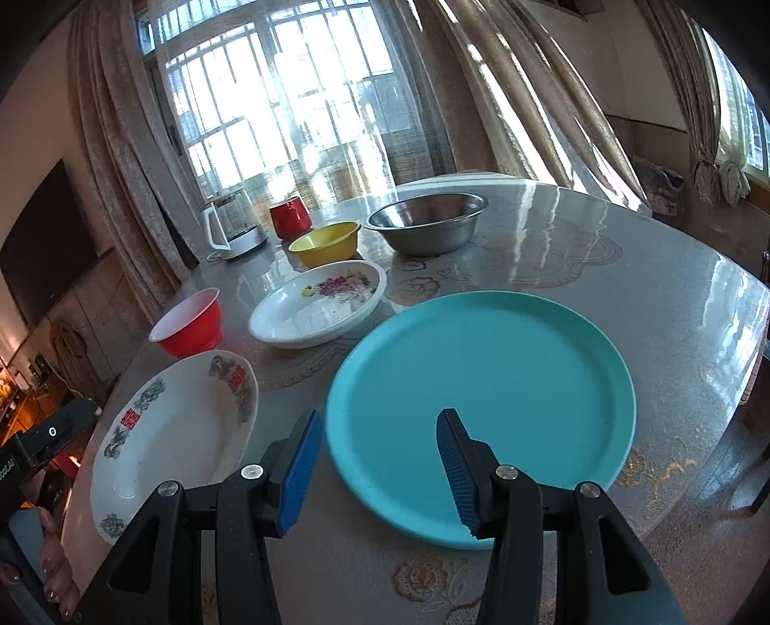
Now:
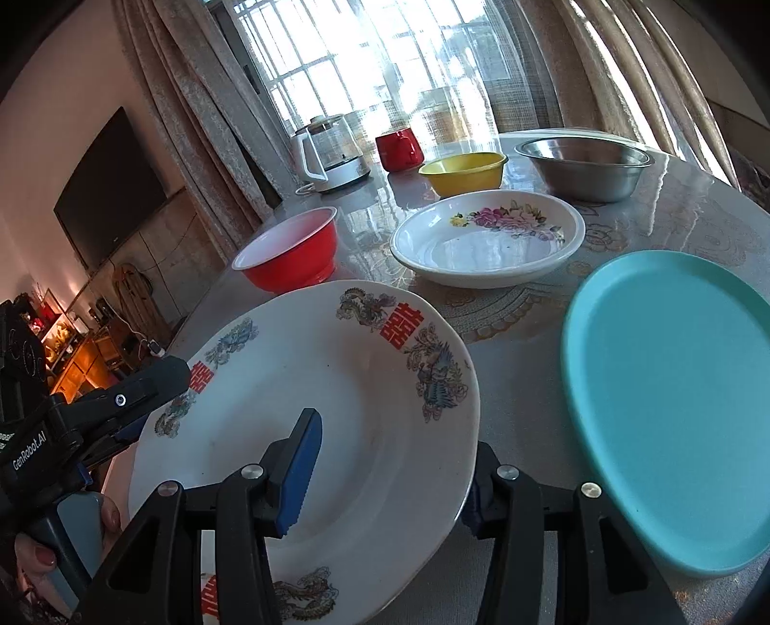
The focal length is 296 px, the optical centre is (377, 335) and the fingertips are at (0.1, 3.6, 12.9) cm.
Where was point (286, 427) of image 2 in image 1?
[180, 449]
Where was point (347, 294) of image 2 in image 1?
[214, 359]
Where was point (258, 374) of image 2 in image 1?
[165, 416]
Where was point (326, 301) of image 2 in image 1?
[203, 364]
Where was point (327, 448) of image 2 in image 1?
[198, 470]
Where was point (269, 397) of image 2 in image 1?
[172, 431]
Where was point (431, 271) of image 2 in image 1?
[268, 341]
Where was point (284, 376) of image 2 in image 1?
[180, 416]
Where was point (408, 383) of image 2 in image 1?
[235, 414]
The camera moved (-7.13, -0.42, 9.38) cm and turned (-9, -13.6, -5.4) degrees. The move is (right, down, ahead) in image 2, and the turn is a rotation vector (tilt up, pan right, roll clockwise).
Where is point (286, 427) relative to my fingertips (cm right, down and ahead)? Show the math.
In image 1: (180, 449)
Lens distortion: too large to triangulate
Depth ≈ 15.2 cm
Right of the camera ≈ -5.0 cm
Down from the camera ≈ 5.0 cm
Offset = (right, down, depth) - fingertips = (-5.0, 5.0, 15.2) - (0.1, 3.6, 12.9) = (-5.1, 1.4, 2.3) cm
If I closed now, would that point be between the fingertips? no
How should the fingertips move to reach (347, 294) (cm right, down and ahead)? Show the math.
In image 1: (214, 359)
Lens distortion: too large to triangulate
Depth ≈ 17.6 cm
Right of the camera = (x - centre x) × depth / focal length = (347 - 377) × 17.6 / 296 = -1.8 cm
Down from the camera = (y - centre y) × depth / focal length = (294 - 335) × 17.6 / 296 = -2.4 cm
Offset = (right, down, depth) - fingertips = (-1.8, -2.4, 17.6) - (0.1, 3.6, 12.9) = (-1.9, -6.0, 4.7) cm
If I closed now, would that point be between the fingertips? no
